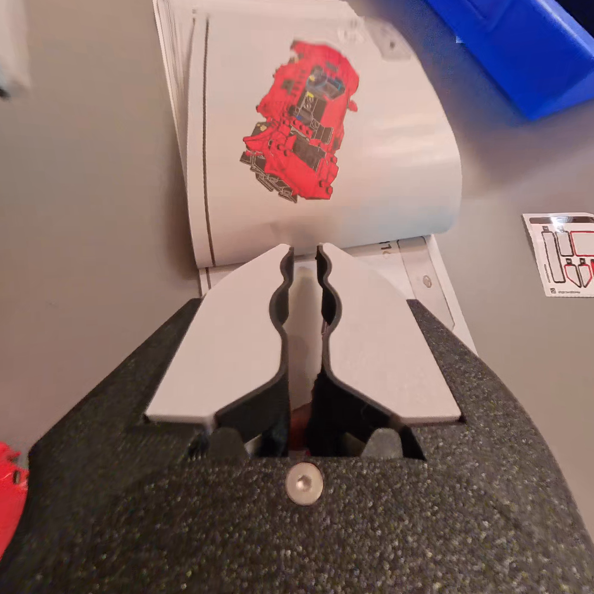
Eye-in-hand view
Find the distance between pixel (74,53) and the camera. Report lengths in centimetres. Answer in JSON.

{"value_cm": 16.6}

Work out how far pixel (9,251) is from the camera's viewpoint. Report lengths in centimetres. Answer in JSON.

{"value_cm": 13.8}

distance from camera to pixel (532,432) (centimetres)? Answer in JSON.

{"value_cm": 6.2}

